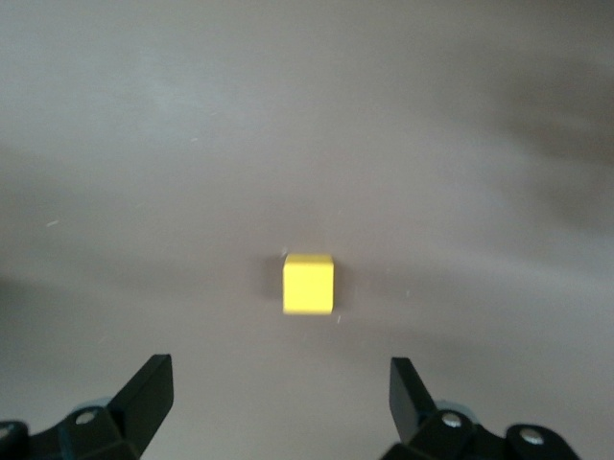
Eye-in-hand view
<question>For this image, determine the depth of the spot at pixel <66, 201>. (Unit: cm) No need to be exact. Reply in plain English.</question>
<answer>It's about 42 centimetres away.</answer>
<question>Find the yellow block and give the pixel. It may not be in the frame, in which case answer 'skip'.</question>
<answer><308, 284></answer>
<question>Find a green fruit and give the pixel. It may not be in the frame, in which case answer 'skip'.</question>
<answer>skip</answer>
